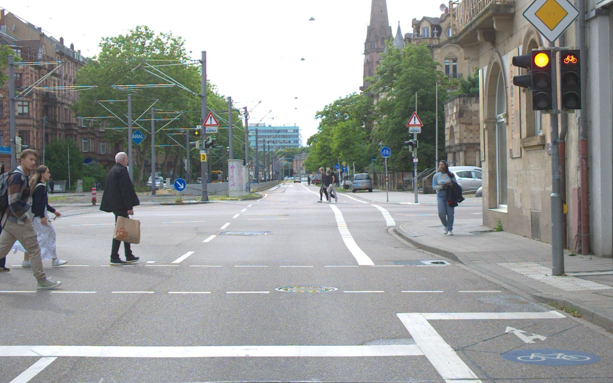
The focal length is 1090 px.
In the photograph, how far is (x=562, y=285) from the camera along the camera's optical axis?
14.0 metres

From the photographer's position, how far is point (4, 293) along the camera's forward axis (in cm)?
1294

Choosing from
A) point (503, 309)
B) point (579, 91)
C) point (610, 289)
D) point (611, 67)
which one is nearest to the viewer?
point (503, 309)

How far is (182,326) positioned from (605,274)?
23.5 ft

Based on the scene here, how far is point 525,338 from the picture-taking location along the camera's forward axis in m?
9.59

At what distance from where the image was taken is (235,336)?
972 centimetres

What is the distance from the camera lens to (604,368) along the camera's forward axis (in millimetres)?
8169

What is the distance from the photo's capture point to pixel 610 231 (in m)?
17.1

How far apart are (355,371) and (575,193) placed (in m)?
11.1

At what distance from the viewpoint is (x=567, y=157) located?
18.9m

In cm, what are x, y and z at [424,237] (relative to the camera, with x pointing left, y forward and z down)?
(-275, 2502, 114)

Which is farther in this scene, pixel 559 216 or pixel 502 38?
pixel 502 38

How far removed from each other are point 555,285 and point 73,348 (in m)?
7.11

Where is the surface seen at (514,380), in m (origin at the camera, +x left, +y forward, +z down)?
(-1.48, 7.72, 1.36)

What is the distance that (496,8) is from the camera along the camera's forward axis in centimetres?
2274

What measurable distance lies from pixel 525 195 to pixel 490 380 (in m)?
15.4

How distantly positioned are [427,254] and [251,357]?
38.9 ft

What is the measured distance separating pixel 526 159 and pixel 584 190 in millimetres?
4729

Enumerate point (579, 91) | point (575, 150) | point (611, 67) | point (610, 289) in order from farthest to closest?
point (575, 150), point (611, 67), point (579, 91), point (610, 289)

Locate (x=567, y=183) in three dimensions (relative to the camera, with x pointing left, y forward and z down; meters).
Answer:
(-4.57, 19.03, -0.07)

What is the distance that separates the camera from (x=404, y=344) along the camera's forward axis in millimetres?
9229

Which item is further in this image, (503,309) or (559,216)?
(559,216)

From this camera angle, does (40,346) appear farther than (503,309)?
No
